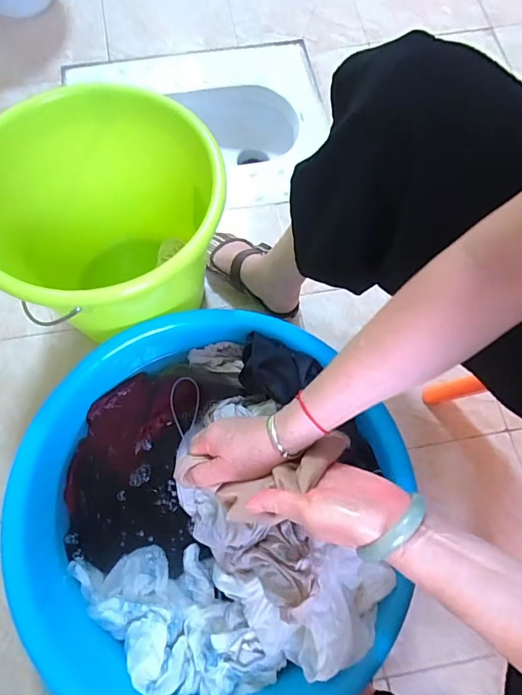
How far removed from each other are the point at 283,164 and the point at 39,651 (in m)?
0.87

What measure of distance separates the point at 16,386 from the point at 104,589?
0.37 meters

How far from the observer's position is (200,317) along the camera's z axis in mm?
596

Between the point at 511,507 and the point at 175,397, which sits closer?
the point at 175,397

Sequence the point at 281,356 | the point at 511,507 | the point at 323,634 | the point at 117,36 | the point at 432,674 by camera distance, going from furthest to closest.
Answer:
the point at 117,36, the point at 511,507, the point at 432,674, the point at 281,356, the point at 323,634

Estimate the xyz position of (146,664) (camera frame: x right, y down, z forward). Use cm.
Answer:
(-13.4, 37.0, 51.1)

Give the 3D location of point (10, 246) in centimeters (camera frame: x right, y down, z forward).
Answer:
(-36.4, -14.8, 60.4)

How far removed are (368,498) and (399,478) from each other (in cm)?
23.8

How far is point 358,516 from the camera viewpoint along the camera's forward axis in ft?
1.09

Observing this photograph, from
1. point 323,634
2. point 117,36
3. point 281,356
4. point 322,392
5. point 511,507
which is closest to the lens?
point 322,392

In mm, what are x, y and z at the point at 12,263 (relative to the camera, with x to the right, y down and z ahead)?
(-371, -125, 621)

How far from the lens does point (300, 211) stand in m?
0.53

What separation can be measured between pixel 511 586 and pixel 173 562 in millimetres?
416

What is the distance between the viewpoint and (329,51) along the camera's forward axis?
97.4 cm

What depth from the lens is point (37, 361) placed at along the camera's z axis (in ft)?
2.44

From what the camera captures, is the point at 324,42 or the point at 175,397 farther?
the point at 324,42

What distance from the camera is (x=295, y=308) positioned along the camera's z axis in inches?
29.96

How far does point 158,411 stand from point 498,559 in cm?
45.5

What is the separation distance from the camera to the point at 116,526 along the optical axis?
1.876 ft

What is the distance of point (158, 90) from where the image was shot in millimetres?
950

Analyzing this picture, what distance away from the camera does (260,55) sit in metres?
0.99

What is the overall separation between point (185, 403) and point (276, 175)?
53.1cm

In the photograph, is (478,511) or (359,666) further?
(478,511)
